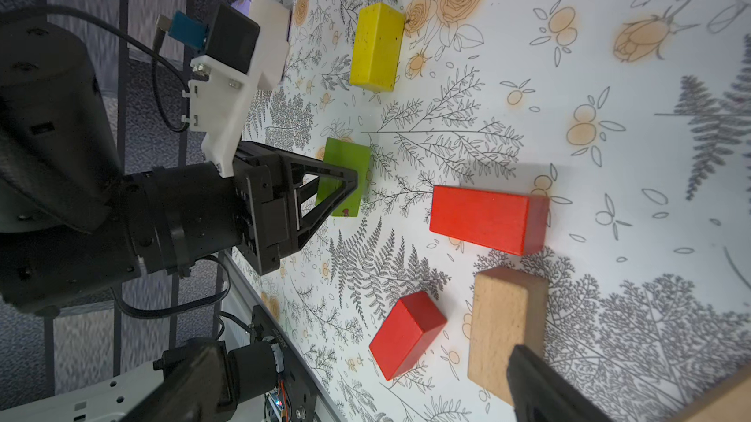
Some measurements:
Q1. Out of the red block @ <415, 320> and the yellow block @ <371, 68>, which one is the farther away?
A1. The yellow block.

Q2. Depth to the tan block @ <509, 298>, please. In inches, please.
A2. 6.1 in.

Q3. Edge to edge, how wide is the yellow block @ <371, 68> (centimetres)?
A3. 3.9 cm.

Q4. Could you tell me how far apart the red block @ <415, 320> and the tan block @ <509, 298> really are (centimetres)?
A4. 7.2 cm.

